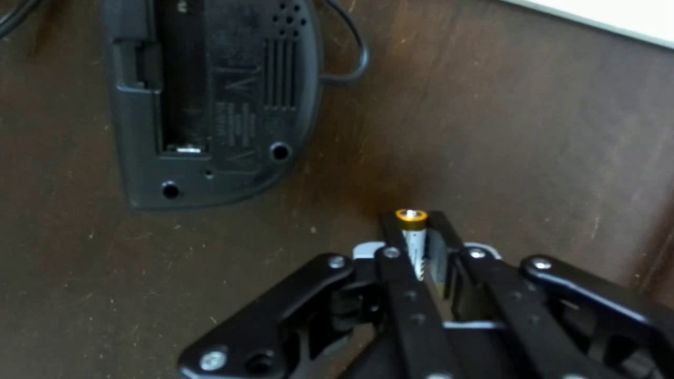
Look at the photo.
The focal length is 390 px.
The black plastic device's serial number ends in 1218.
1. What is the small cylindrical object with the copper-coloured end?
A battery
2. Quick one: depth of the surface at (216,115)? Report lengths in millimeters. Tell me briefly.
Approximately 128 millimeters.
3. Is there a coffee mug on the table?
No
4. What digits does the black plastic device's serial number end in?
1218
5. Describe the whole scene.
A black robotic gripper reaches over a dark brown surface, holding a battery between its fingers. At the upper left lies a black plastic device with an open compartment, vents and a cable. A pale edge of something flat shows in the upper right corner.
